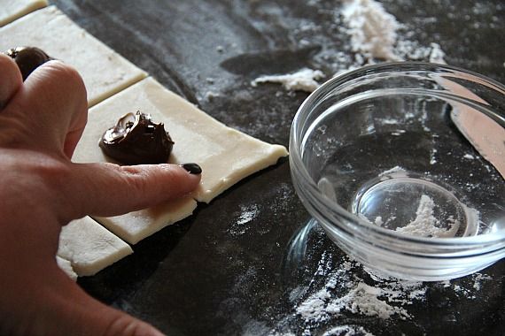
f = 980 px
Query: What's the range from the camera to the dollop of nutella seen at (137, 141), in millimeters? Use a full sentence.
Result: Measured from the camera, the dollop of nutella seen at (137, 141) is 502 mm away.
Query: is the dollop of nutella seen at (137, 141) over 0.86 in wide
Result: Yes.
